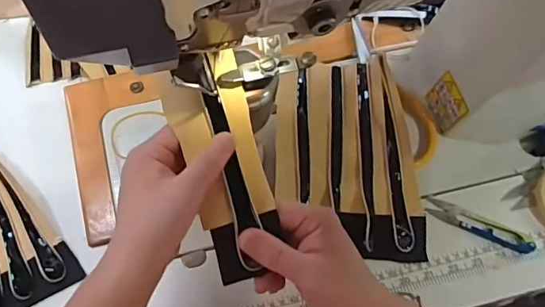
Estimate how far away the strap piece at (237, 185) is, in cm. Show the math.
Opposite edges: (191, 52), (254, 276)
True span ≈ 16.7 cm
Apparent span = √((254 - 191)² + (276 - 52)²) = 233 px
Focal length ≈ 480 px
Depth = focal length × true span / apparent span = 480 × 16.7 / 233 = 34.4 cm
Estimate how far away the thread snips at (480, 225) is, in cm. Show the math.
Opposite edges: (426, 203), (536, 250)
True span ≈ 12.1 cm
Apparent span = √((536 - 426)² + (250 - 203)²) = 120 px
Depth = focal length × true span / apparent span = 480 × 12.1 / 120 = 48.4 cm
